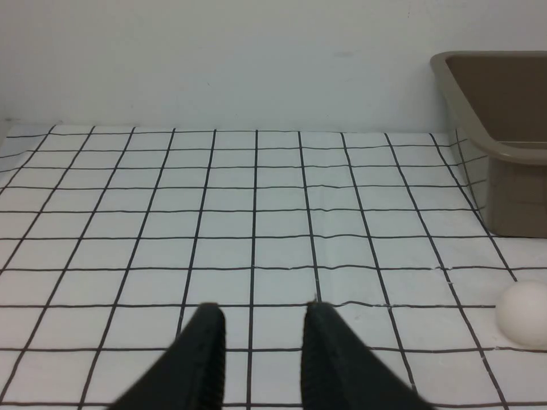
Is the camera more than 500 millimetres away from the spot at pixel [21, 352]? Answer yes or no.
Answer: no
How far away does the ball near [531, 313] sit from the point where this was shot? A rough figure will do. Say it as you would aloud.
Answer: three hundred thirty-five millimetres
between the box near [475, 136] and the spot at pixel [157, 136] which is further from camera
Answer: the spot at pixel [157, 136]
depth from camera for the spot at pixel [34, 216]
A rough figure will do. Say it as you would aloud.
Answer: four hundred twenty millimetres
